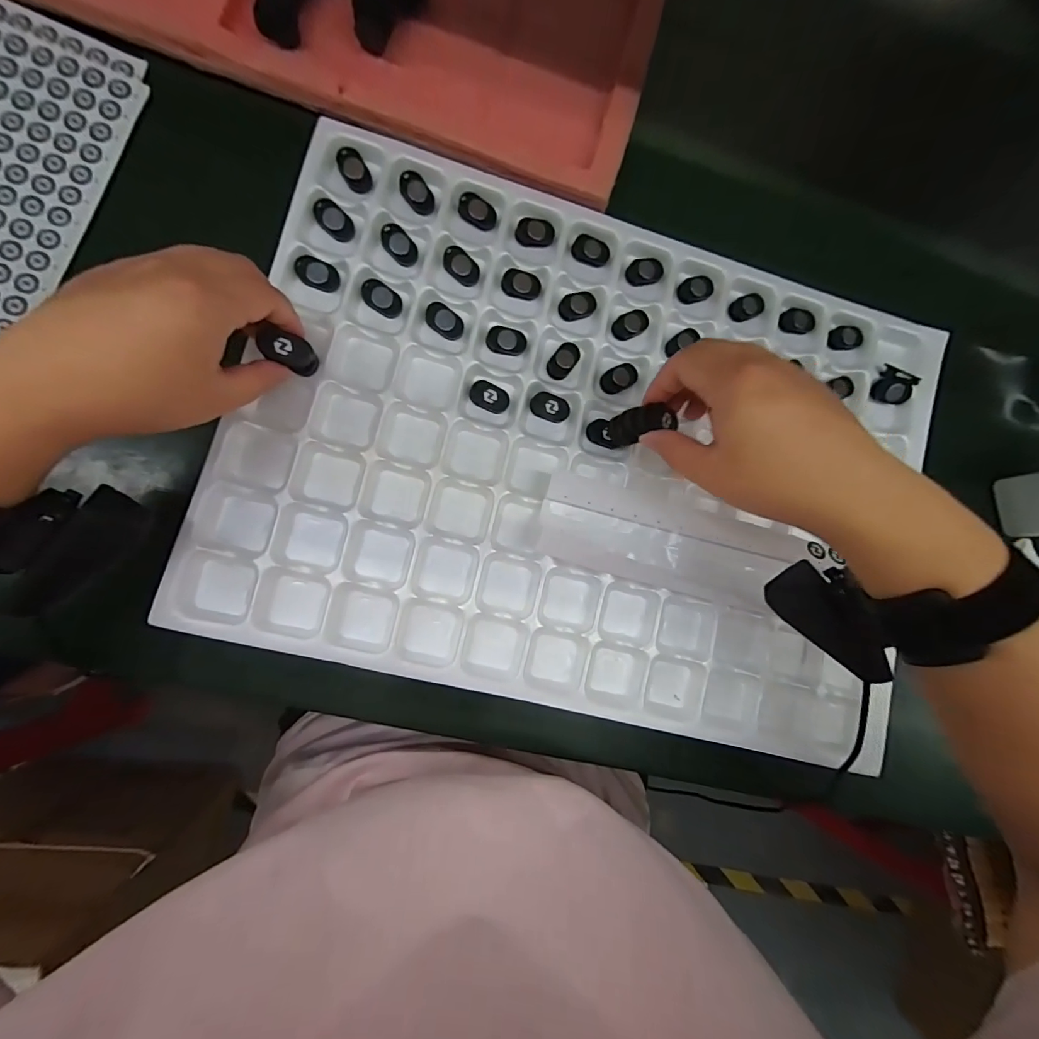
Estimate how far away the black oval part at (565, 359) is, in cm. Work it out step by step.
Endpoints: (576, 345), (550, 377)
Actual span ≈ 3.1 cm
Apparent span = √((576 − 550)² + (377 − 345)²) = 41 px
Focal length ≈ 460 px
Distance from the camera = focal length × actual span / apparent span = 460 × 3.1 / 41 = 34.8 cm
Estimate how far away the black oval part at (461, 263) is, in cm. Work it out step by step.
Endpoints: (444, 250), (477, 283)
Actual span ≈ 3.3 cm
Apparent span = √((477 − 444)² + (283 − 250)²) = 47 px
Distance from the camera = focal length × actual span / apparent span = 460 × 3.3 / 47 = 32.3 cm
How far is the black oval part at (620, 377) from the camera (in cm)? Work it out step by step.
Endpoints: (600, 388), (636, 369)
Actual span ≈ 3.1 cm
Apparent span = √((636 − 600)² + (388 − 369)²) = 41 px
Distance from the camera = focal length × actual span / apparent span = 460 × 3.1 / 41 = 34.8 cm
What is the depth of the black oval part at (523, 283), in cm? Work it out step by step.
Endpoints: (501, 279), (541, 290)
Actual span ≈ 3.0 cm
Apparent span = √((541 − 501)² + (290 − 279)²) = 41 px
Distance from the camera = focal length × actual span / apparent span = 460 × 3.0 / 41 = 33.7 cm
